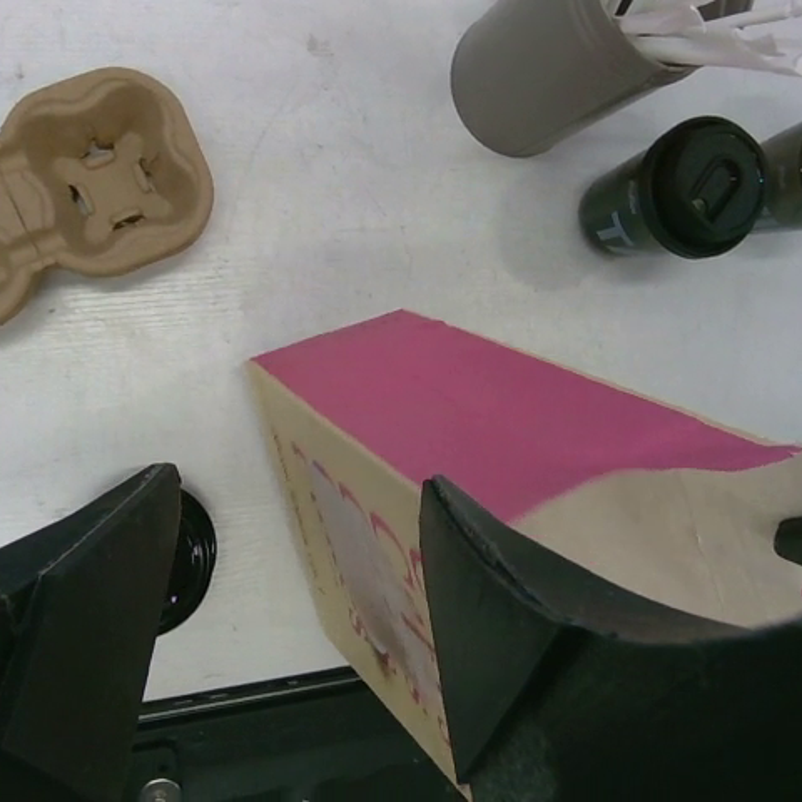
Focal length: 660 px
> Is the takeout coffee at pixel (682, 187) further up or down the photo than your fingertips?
up
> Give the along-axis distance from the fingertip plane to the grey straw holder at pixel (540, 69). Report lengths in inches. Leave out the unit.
13
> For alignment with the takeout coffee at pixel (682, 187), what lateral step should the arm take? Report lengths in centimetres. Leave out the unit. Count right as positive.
+22
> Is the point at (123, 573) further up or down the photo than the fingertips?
down
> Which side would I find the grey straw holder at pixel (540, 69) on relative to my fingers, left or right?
right
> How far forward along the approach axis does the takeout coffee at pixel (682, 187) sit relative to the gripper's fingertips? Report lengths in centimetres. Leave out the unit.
28
